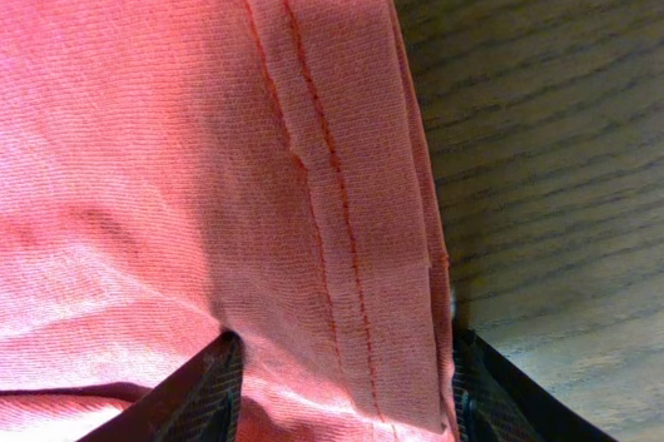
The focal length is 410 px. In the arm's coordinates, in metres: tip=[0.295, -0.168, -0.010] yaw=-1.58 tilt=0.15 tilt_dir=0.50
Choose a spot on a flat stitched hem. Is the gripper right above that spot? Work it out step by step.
Flat stitched hem: at (356, 179)
Where the gripper would land: (344, 360)
Error right in the image ≈ 0.002 m
Error up in the image ≈ 0.043 m
Image right, in the arm's axes = (cos(yaw), sin(yaw)) = (cos(-1.58), sin(-1.58)) = (-0.009, -1.000)
Image up, in the arm's axes = (-sin(yaw), cos(yaw)) = (1.000, -0.009)
Move = error right × image right + error up × image up = 0.002 × (-0.009, -1.000) + 0.043 × (1.000, -0.009) = (0.043, -0.002) m
Goal = tip + move = (0.295, -0.168) + (0.043, -0.002) = (0.338, -0.170) m
Distance to move = √(0.043² + (-0.002)²) = 0.043 m
Lined up (within 0.02 m)? 0.043 ≥ 0.02, so no
